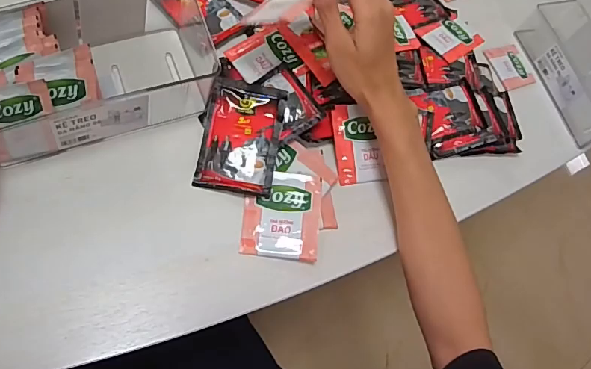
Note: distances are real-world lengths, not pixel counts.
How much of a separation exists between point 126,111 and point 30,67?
8.8 cm

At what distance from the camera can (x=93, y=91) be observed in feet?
1.110

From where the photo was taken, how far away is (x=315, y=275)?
0.390m

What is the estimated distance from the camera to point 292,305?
109.3cm

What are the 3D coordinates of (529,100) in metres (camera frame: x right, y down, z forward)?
(0.315, -0.106, 0.554)

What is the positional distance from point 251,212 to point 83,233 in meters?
0.142

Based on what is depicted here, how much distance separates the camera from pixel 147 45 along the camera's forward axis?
0.418 metres

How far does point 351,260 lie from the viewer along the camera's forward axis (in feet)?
1.328

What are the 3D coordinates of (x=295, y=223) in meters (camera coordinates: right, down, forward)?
(0.000, 0.033, 0.391)

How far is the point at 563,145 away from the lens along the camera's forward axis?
1.790 ft

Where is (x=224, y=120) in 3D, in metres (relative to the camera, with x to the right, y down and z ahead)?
(-0.063, -0.056, 0.402)

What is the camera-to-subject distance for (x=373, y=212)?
427mm

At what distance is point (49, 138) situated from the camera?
1.081ft

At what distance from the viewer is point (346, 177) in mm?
436
